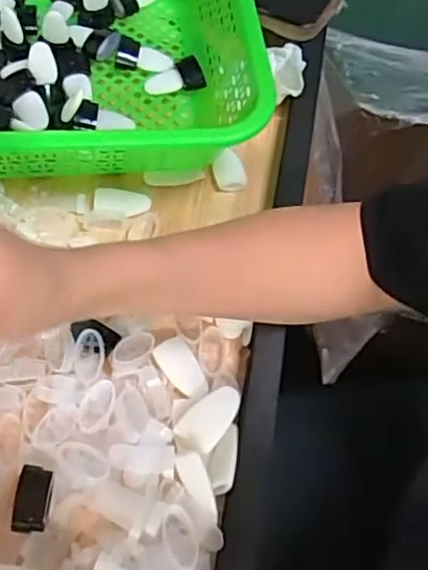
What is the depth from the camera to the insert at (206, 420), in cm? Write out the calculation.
Edge pixels: (233, 387), (185, 448)
Actual size across the line of sight ~ 4.6 cm
Apparent size = sqrt((233 - 185)**2 + (448 - 387)**2) = 78 px
Focal length ~ 640 px
Distance from the camera = focal length * actual size / apparent size = 640 * 4.6 / 78 = 37.7 cm
